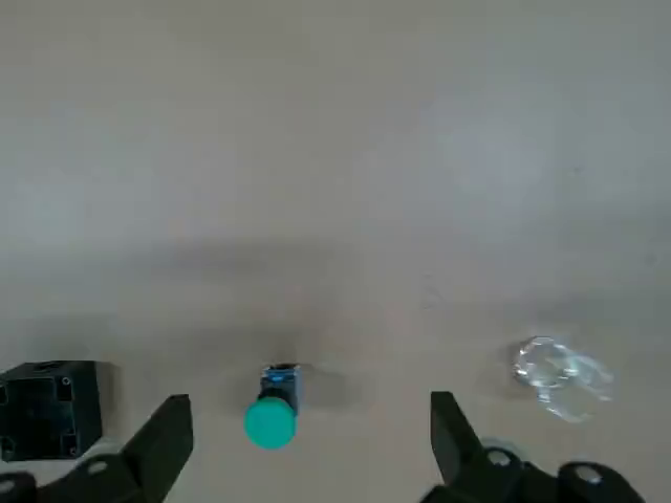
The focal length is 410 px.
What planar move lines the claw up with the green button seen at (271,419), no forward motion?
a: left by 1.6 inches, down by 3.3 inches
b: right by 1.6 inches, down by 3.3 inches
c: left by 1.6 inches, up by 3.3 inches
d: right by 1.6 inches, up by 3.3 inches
a
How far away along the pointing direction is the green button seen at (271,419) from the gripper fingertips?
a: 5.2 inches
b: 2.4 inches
a
